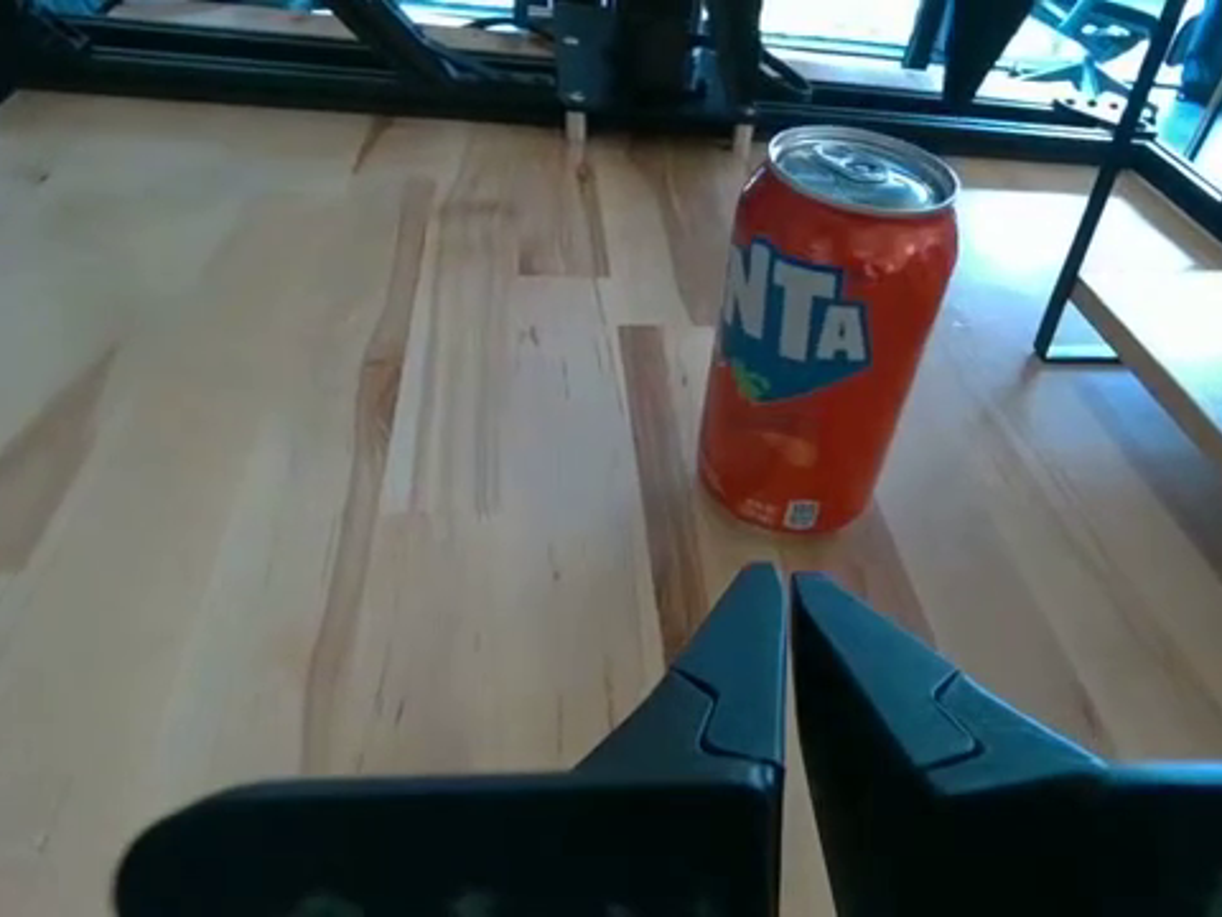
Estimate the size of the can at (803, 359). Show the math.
Actual size ≈ 13.0 cm
Opposite edges: (750, 521), (879, 135)
Size in the image = √((879 - 750)² + (521 - 135)²) = 407 px
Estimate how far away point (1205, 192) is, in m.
0.560
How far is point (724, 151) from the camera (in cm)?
53.7
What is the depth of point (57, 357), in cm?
30.4
